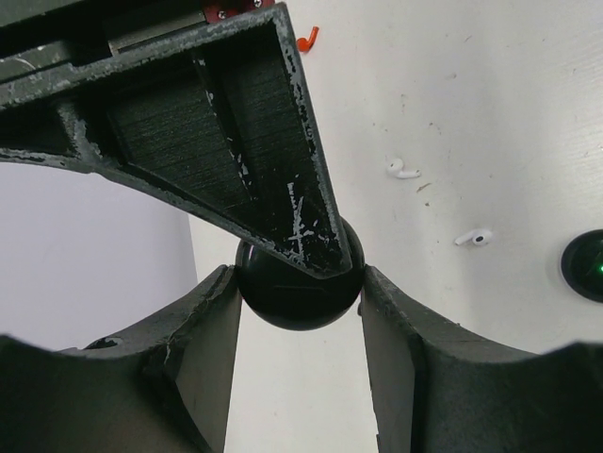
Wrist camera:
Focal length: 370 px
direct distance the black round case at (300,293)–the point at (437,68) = 281 millimeters
